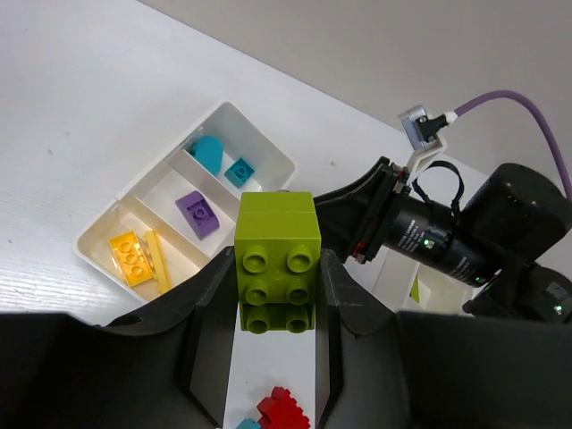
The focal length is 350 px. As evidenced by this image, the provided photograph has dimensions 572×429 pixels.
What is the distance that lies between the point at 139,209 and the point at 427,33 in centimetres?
48.8

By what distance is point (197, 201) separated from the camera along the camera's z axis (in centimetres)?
47.8

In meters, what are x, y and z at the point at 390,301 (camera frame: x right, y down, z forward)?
(0.166, 0.134, 0.559)

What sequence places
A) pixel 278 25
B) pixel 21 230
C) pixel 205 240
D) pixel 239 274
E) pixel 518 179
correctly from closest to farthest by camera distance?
pixel 239 274
pixel 518 179
pixel 21 230
pixel 205 240
pixel 278 25

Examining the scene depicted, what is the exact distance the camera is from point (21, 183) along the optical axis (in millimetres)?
407

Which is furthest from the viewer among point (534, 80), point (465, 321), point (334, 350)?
point (534, 80)

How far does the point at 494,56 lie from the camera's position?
1.817 ft

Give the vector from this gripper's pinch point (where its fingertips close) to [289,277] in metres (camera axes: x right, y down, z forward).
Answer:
(0.007, 0.006, -0.015)

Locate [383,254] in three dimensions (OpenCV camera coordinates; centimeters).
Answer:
(18.3, 6.9, 65.7)

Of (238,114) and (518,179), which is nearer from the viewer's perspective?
(518,179)

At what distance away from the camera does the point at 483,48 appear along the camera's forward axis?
1.779 feet

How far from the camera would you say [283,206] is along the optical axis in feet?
0.481

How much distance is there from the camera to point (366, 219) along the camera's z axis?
32.3cm

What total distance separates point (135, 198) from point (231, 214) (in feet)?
0.469

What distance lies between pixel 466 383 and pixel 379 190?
293 mm

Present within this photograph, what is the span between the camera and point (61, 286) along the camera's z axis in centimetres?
40.3

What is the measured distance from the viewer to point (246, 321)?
0.143m

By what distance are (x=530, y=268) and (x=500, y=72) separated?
417 millimetres

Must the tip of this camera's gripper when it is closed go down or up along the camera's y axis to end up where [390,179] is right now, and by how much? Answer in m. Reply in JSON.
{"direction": "up", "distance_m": 0.050}

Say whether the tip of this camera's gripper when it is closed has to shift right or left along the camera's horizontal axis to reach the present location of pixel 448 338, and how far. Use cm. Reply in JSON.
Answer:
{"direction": "right", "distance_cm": 2.1}

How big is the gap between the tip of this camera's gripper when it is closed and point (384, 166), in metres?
0.201

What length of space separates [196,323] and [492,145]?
874 mm

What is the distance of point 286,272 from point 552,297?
0.283 metres

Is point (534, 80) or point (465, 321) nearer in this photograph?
point (465, 321)

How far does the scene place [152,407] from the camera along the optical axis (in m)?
0.064

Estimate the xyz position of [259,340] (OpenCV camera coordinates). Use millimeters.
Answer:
(-38, 177, 503)

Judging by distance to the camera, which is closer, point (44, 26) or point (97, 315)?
point (97, 315)
